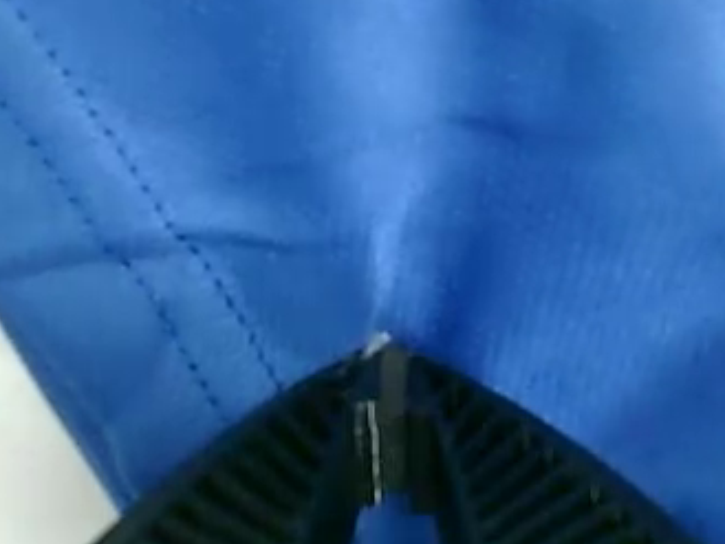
What's the distance between the surface at (131, 177) and the surface at (413, 183)?
=> about 1.3 in
the camera and the surface at (413, 183) less than 2 in apart? Reply YES or NO.
=> NO
i need the depth for the surface at (148, 296)
=> about 4.8 in
The surface at (131, 177) vs the surface at (463, 490): is the first one farther from the camera? Reply YES or NO.
=> YES
I'm checking: the surface at (243, 31) further than 3 in from the camera? Reply YES or NO.
=> YES
How long would a straight line from the surface at (243, 31) to the surface at (463, 490) be?
=> about 2.3 in
Depth of the surface at (243, 20) from the viewer?
=> about 4.6 in
